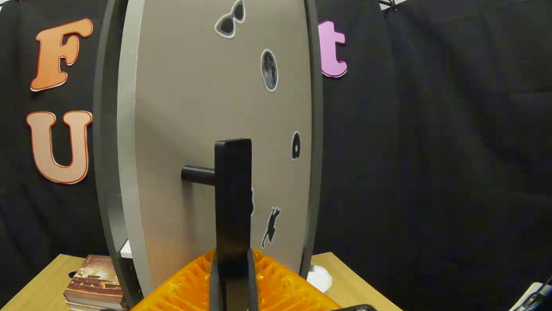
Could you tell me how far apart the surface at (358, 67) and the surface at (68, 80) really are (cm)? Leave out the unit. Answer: 129.6
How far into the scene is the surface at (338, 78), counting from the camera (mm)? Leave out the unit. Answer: 1080
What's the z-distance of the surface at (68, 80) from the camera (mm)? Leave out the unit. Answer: 709
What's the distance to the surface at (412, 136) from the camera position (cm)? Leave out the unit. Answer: 113.7
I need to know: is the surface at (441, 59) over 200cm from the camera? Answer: no
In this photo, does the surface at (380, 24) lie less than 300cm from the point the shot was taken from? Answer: yes
